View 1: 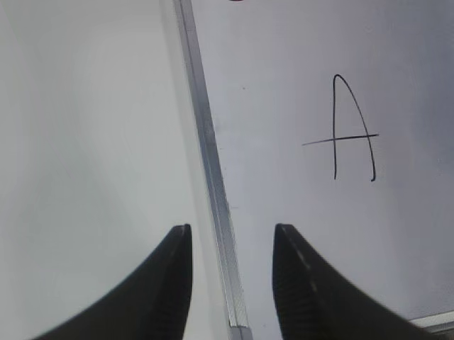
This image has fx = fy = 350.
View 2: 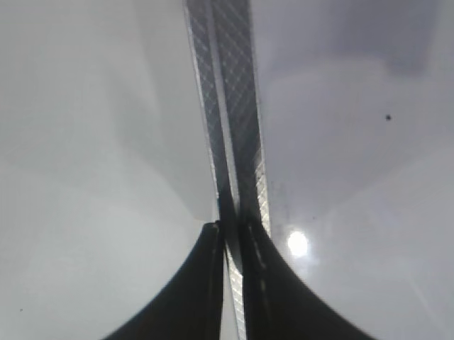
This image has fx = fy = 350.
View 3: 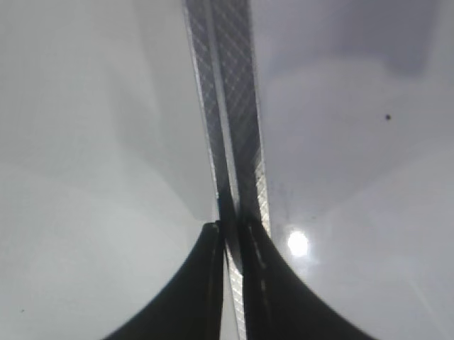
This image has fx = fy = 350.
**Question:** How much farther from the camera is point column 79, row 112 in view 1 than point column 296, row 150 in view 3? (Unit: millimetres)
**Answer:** 235 millimeters

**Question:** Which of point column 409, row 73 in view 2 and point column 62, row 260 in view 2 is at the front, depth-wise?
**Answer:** Point column 409, row 73 in view 2

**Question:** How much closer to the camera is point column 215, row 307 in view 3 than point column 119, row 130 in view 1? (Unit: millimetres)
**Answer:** 308 millimeters

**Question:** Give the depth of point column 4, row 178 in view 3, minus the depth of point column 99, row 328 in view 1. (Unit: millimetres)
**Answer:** 82 millimeters

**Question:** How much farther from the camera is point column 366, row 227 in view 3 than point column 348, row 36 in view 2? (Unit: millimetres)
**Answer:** 39 millimeters

